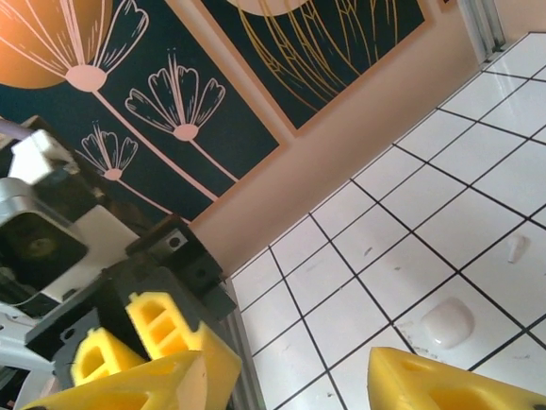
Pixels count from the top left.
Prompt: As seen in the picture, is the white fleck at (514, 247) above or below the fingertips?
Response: above

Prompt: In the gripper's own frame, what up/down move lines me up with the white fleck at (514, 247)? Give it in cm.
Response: 13.3 down

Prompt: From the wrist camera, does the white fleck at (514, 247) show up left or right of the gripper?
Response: right

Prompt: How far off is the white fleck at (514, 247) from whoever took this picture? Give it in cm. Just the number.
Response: 42.0

